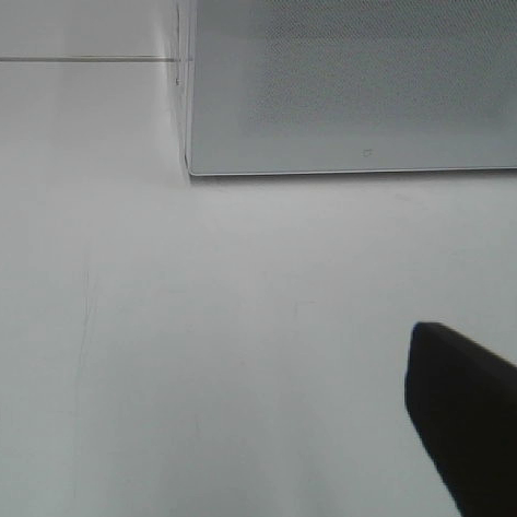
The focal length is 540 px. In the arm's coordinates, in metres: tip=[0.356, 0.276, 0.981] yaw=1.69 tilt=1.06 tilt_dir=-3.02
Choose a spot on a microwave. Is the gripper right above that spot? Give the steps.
Microwave: pixel (296, 86)
Spot straight below the gripper: below the picture
Offset right in the picture ≈ 0.087 m
Offset up in the picture ≈ 0.342 m
Picture right, in the arm's axes = (cos(yaw), sin(yaw)) = (cos(1.69), sin(1.69)) = (-0.119, 0.993)
Picture up, in the arm's axes = (-sin(yaw), cos(yaw)) = (-0.993, -0.119)
Move = offset right * picture right + offset up * picture up = 0.087 * (-0.119, 0.993) + 0.342 * (-0.993, -0.119) = (-0.350, 0.046) m
Goal = tip + move = (0.356, 0.276) + (-0.350, 0.046) = (0.006, 0.322) m
Length of the move = sqrt((-0.350)^2 + 0.046^2) = 0.353 m
Lined up (within 0.02 m)? 0.353 >= 0.02, so no
